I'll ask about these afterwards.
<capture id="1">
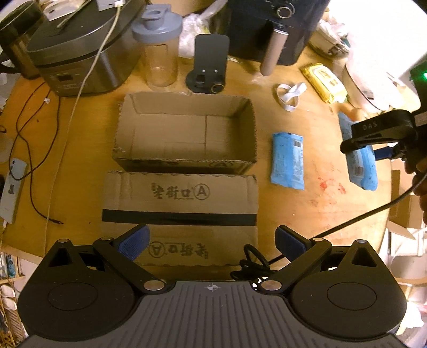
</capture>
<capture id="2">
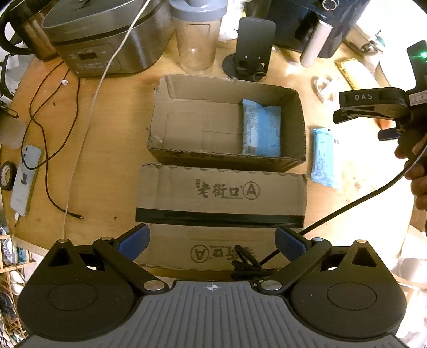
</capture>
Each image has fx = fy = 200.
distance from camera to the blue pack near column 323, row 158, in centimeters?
34.4 cm
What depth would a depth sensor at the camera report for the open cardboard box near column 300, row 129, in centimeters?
29.0 cm
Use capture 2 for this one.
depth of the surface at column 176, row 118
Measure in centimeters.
34.4 cm
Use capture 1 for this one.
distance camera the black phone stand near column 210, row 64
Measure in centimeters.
34.3 cm
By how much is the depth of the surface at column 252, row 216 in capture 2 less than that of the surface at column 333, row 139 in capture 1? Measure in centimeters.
19.5 cm
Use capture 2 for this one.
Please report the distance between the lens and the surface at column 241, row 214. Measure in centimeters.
24.7 cm
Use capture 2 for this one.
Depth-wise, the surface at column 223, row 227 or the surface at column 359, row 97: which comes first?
the surface at column 359, row 97
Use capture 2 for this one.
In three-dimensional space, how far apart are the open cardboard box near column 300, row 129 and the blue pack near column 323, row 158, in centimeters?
10.3 cm
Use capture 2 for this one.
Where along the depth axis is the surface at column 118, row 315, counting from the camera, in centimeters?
4.3 cm
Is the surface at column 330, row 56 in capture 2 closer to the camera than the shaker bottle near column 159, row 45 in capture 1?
nope
